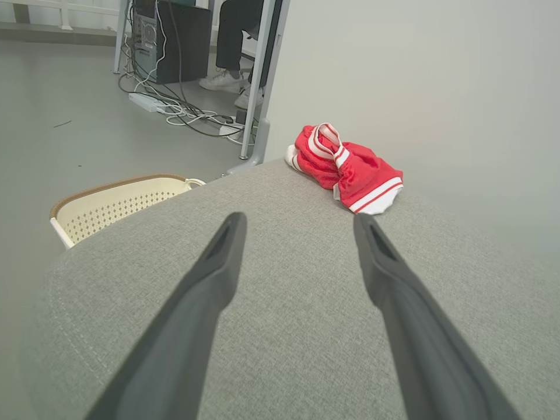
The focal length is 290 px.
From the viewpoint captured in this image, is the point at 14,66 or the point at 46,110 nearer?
the point at 46,110

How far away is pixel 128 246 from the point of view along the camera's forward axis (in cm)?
28.8

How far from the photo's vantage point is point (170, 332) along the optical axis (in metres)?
0.063

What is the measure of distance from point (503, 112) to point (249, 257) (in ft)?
2.208

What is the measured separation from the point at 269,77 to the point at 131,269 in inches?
33.67

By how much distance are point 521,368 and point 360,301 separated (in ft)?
0.477

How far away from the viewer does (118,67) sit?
189.2cm

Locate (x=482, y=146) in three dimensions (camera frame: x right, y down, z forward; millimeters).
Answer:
(488, -155, 634)

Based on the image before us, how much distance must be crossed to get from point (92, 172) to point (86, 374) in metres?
0.960

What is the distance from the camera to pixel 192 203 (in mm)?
354

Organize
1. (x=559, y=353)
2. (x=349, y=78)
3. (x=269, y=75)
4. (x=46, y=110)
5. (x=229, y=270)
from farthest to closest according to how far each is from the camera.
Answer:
1. (x=46, y=110)
2. (x=269, y=75)
3. (x=349, y=78)
4. (x=559, y=353)
5. (x=229, y=270)

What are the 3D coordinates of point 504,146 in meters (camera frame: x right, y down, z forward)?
(0.525, -0.150, 0.605)

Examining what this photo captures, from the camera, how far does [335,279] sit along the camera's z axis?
10.73 inches

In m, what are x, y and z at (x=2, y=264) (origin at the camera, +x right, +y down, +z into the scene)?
(-0.596, 0.117, 0.645)

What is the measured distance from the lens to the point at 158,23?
1658 mm

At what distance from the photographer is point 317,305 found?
0.809ft

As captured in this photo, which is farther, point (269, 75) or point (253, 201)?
point (269, 75)

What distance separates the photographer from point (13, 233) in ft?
2.369

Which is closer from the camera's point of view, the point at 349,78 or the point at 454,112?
the point at 454,112

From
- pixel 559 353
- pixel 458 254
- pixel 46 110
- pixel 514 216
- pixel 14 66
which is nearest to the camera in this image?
pixel 559 353

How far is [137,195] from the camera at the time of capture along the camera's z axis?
2.413ft

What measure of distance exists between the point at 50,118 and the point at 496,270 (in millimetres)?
1606

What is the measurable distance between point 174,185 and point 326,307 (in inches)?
25.12
